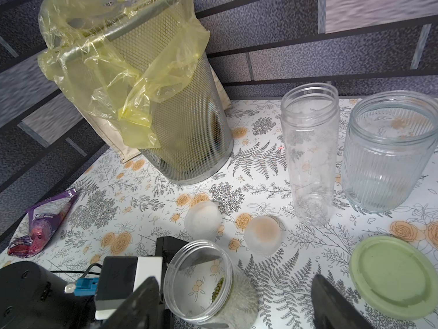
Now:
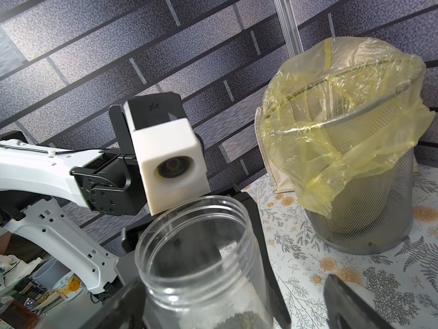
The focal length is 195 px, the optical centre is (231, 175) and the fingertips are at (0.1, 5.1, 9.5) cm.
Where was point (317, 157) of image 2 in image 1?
[115, 78]
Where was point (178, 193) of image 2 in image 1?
out of view
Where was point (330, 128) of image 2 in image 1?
[117, 42]
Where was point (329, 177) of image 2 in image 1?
[135, 99]
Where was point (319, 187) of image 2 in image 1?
[132, 114]
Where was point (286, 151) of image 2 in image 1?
[87, 86]
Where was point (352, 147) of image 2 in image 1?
[149, 64]
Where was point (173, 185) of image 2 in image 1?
out of view
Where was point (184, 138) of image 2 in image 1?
out of view
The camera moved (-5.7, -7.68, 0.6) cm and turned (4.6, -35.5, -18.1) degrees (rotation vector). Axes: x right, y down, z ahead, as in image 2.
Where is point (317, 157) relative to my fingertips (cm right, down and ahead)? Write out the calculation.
In image 1: (115, 78)
Lens distortion: small, but non-square pixels can throw off triangulation
Depth ~ 26.3 cm
Right of the camera ~ 11.5 cm
Down from the camera ~ -2.2 cm
Offset = (right, down, depth) - fingertips = (11.5, -2.2, 26.3) - (0.1, 5.1, 9.5) = (11.4, -7.3, 16.8) cm
If I closed now, would that point be between the fingertips? no
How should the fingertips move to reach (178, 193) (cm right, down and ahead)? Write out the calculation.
In image 1: out of view, so can't triangulate
Depth ~ 12.4 cm
Right of the camera = (x - centre x) * depth / focal length = (178 - 231) * 12.4 / 195 = -3.4 cm
Down from the camera = (y - centre y) * depth / focal length = (193 - 175) * 12.4 / 195 = 1.1 cm
Offset = (right, down, depth) - fingertips = (-3.4, 1.1, 12.4) - (0.1, 5.1, 9.5) = (-3.5, -4.0, 2.9) cm
If I closed now, would that point be between the fingertips? no
